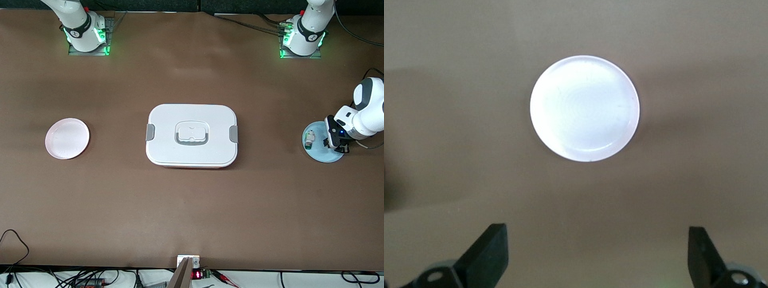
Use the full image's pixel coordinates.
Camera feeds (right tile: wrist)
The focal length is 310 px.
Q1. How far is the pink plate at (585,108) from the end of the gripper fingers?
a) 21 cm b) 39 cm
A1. b

